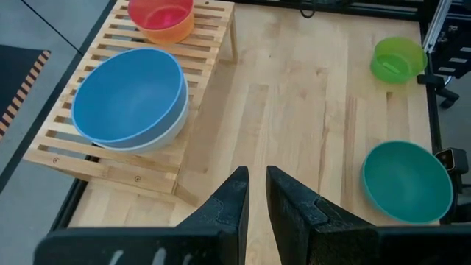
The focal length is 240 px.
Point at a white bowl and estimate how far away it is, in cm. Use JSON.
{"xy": [167, 136], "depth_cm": 30.9}
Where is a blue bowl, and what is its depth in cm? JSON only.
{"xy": [128, 104], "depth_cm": 35.8}
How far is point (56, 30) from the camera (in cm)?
187.4
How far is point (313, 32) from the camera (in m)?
0.664
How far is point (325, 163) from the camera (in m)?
0.512
